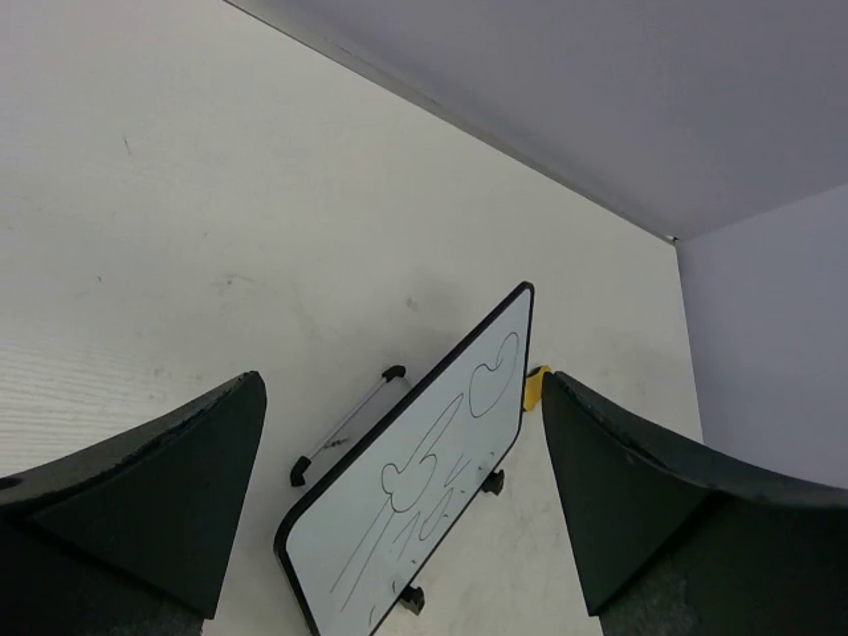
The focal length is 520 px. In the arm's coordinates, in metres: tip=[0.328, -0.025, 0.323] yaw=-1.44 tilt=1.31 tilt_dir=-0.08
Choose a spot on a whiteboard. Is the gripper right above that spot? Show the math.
Whiteboard: at (363, 530)
Spot straight below the gripper: (160, 457)
Gap right in the image: about 0.112 m
Gap up in the image: about -0.046 m
Image right, in the arm's axes = (cos(yaw), sin(yaw)) = (cos(-1.44), sin(-1.44)) = (0.130, -0.991)
Image up, in the arm's axes = (-sin(yaw), cos(yaw)) = (0.991, 0.130)
Move = gap right * image right + gap up * image up = 0.112 * (0.130, -0.991) + (-0.046) * (0.991, 0.130) = (-0.031, -0.117) m
Target = tip + move = (0.328, -0.025) + (-0.031, -0.117) = (0.297, -0.142) m
Distance to move = sqrt((-0.031)^2 + (-0.117)^2) = 0.121 m
Lined up (within 0.02 m)? 0.121 >= 0.02, so no
